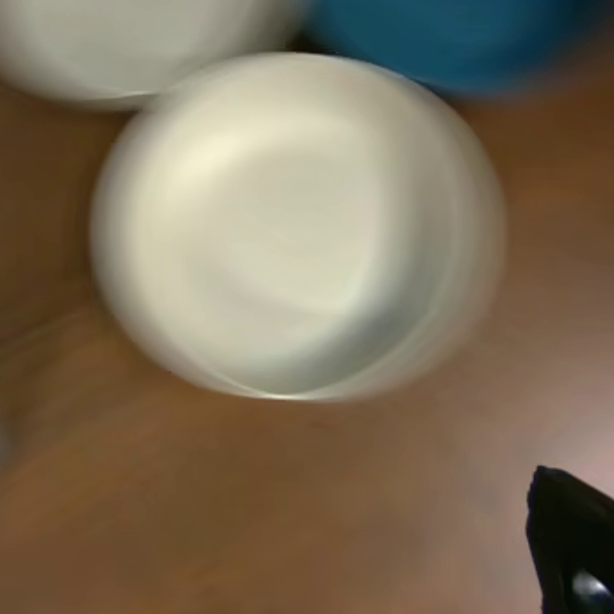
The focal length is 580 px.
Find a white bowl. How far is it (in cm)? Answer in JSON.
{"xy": [297, 209], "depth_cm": 36.9}
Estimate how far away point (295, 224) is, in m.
0.37
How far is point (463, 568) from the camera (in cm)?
30.7
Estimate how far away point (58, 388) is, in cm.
36.3
